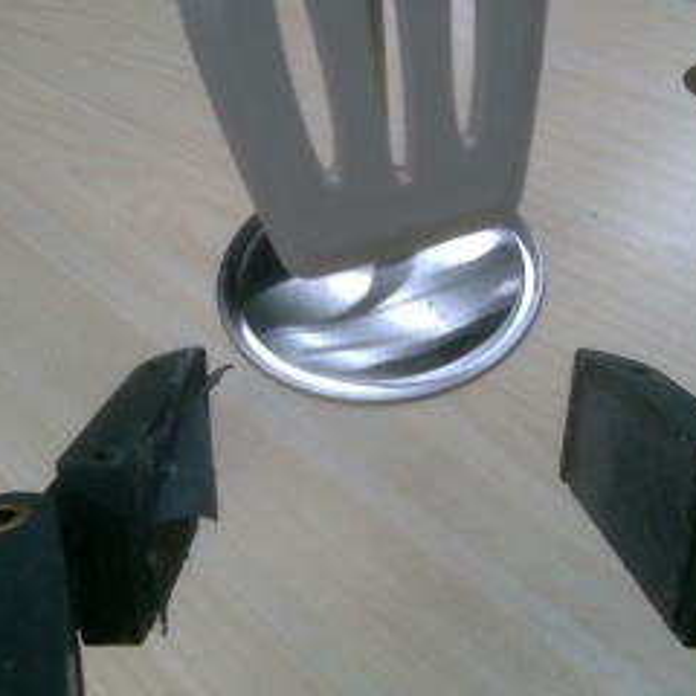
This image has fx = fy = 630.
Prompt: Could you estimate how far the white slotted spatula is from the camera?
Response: 14.1 centimeters.

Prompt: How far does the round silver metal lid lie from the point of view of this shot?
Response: 26.8 centimeters.

